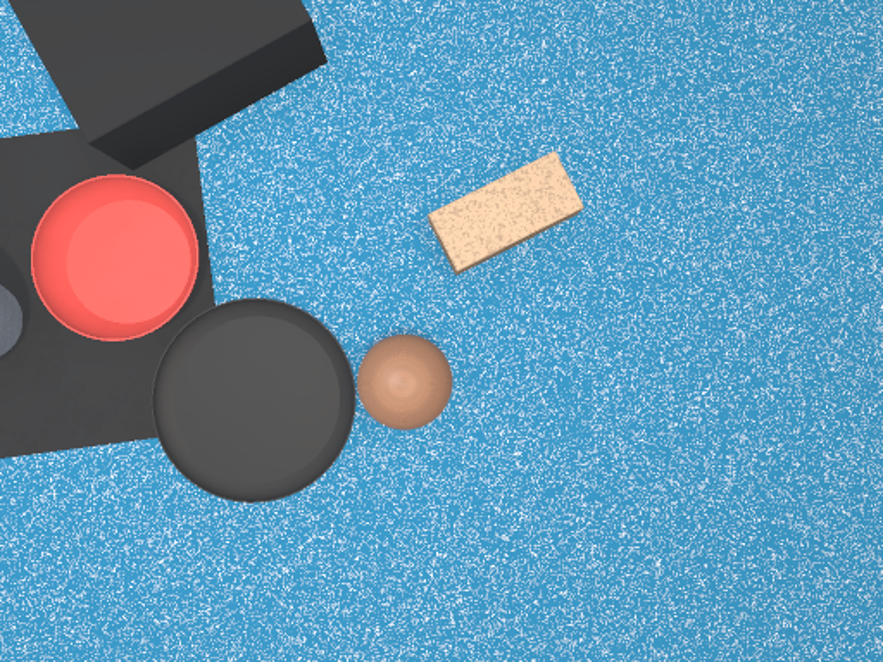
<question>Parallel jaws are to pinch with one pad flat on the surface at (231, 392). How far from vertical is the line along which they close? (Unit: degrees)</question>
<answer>approx. 0 deg</answer>
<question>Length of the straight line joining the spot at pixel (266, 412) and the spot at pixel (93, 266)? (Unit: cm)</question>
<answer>approx. 16.9 centimeters</answer>
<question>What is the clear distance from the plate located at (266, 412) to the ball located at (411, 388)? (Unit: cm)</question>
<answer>approx. 1.1 centimeters</answer>
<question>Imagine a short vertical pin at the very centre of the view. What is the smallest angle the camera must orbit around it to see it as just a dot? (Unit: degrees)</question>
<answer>approx. 2 deg</answer>
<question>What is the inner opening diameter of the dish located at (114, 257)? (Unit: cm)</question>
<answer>approx. 11.7 centimeters</answer>
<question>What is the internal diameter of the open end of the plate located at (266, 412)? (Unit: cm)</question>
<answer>approx. 14.8 centimeters</answer>
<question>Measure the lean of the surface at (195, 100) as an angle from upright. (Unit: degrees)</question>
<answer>approx. 0 deg</answer>
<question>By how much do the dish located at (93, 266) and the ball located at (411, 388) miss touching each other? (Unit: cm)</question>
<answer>approx. 13.4 centimeters</answer>
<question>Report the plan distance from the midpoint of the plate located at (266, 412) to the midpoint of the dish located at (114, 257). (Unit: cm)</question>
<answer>approx. 14.1 centimeters</answer>
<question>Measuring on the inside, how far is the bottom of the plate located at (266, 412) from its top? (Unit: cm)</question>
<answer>approx. 0.8 centimeters</answer>
